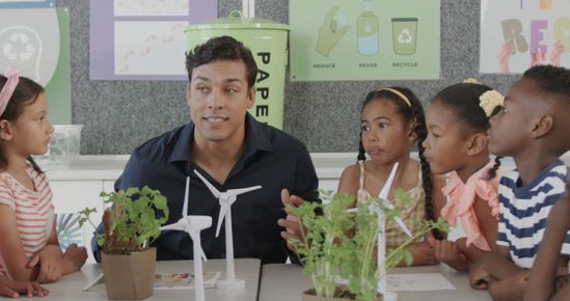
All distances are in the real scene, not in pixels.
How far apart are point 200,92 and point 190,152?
153 mm

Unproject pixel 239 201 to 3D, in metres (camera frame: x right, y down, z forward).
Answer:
(-0.11, 0.12, 2.31)

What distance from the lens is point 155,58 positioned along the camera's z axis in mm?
3106

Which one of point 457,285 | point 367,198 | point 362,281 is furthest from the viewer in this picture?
point 367,198

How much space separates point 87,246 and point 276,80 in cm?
74

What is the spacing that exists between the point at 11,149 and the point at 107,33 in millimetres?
1152

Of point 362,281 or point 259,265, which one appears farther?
point 259,265

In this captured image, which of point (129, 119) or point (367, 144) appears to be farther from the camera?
point (129, 119)

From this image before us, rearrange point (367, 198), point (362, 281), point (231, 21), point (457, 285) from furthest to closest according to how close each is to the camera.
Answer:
point (231, 21)
point (367, 198)
point (457, 285)
point (362, 281)

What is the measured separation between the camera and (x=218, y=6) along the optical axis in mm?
3101

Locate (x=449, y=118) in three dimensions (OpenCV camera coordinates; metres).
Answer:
(0.37, -0.07, 2.25)

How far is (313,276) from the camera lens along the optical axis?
1.27 m

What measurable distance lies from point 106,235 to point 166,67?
4.79 feet

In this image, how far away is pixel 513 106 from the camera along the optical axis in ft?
5.95

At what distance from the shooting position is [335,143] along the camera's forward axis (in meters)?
3.16

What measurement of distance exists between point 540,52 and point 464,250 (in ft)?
4.34

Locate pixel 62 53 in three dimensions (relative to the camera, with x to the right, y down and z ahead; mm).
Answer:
(-713, -313, 3110)

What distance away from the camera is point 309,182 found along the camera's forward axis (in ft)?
7.87

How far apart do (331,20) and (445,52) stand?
37 cm

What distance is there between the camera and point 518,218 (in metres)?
1.82

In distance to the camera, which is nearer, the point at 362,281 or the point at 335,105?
the point at 362,281

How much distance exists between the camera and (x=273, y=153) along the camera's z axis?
2.36 metres

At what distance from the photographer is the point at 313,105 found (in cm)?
314
